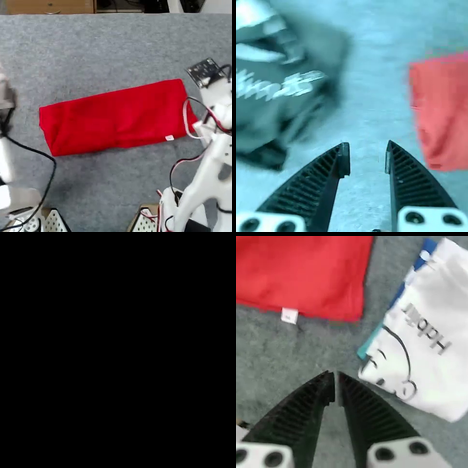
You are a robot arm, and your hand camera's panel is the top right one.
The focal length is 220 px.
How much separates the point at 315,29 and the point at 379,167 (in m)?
0.168

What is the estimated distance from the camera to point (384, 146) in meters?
0.255

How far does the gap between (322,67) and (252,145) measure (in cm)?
9.8

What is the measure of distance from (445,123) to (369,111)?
79 mm

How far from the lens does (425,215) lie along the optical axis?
0.073 m

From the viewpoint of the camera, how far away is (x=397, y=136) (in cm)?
25.0

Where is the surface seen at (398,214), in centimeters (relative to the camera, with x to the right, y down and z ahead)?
(1.6, 3.4, 7.5)

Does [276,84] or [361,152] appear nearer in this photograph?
[276,84]

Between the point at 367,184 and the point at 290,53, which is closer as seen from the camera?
the point at 290,53

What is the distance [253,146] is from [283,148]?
0.034 metres

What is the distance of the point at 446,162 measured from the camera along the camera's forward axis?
237 mm

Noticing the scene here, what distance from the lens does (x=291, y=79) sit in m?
0.195

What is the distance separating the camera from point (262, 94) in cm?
19.3

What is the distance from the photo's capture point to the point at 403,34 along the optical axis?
220 mm

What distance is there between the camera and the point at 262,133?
200 mm

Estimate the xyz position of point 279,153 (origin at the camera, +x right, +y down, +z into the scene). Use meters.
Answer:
(-0.072, 0.037, 0.220)

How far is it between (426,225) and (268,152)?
17.8 centimetres

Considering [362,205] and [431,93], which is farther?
[362,205]

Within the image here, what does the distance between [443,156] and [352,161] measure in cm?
10.2

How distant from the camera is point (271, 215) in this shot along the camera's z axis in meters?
0.075

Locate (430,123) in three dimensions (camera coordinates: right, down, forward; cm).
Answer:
(7.8, 0.7, 21.7)
